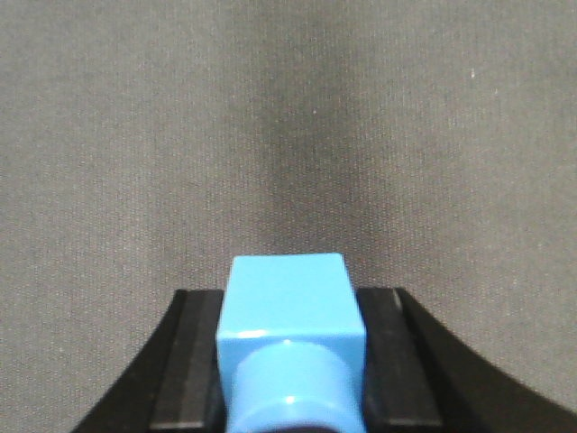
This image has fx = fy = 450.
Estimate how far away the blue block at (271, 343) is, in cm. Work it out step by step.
Actual size ≈ 2.6 cm
Edges: (217, 343), (364, 343)
Size in pixels = 364 - 217 = 147 px
Distance from the camera = focal length * actual size / size in pixels = 450 * 2.6 / 147 = 8.0 cm
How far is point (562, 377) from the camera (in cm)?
23.2
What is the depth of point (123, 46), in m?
0.256
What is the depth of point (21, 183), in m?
0.251
